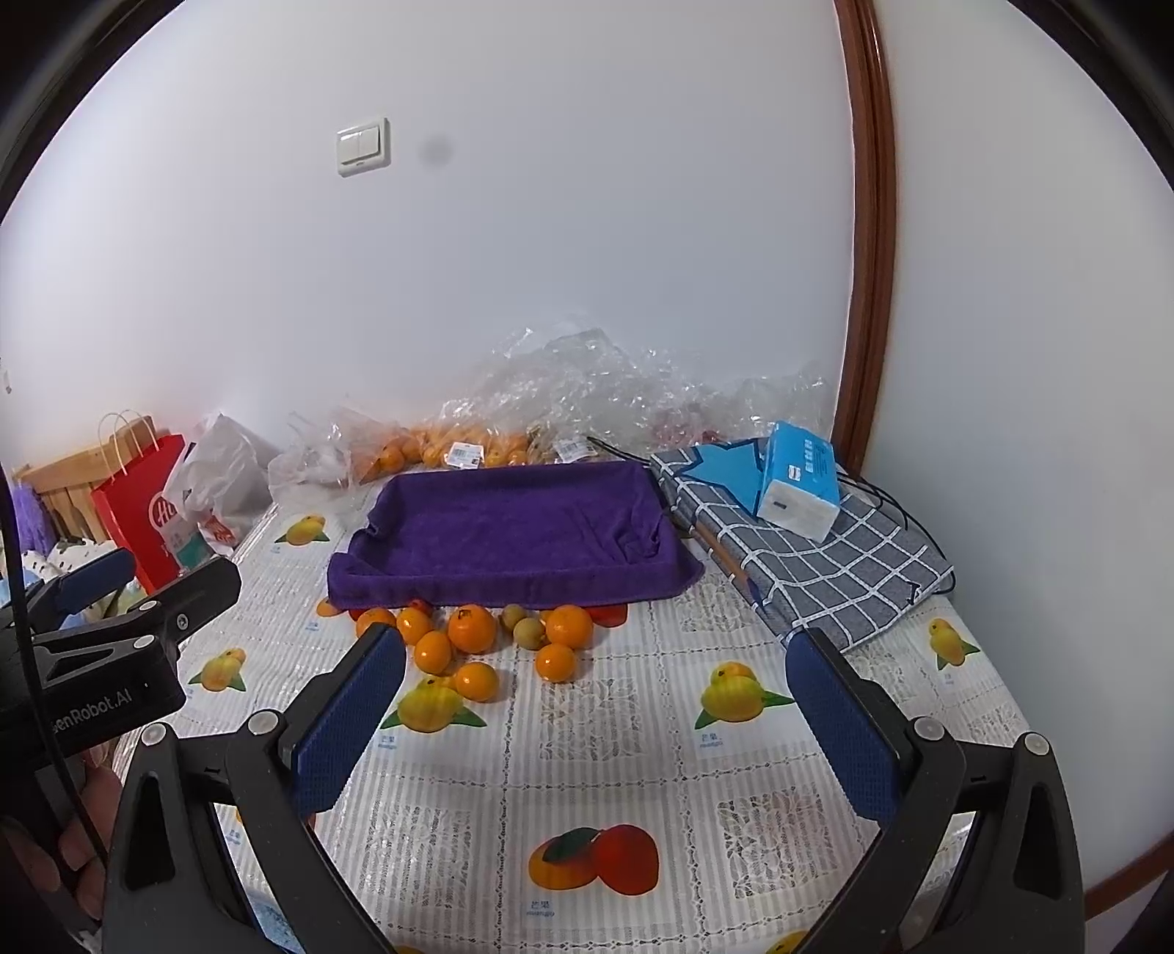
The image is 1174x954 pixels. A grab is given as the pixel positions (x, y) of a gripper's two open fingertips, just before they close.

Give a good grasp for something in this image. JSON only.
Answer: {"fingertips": [[442, 704], [514, 669]]}

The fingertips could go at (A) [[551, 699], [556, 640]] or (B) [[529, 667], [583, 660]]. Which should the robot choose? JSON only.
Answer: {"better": "B", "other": "blocked"}

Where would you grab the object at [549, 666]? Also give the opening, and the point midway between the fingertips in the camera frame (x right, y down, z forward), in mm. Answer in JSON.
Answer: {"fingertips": [[524, 672], [589, 663]], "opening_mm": 54, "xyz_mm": [-32, 137, 350]}

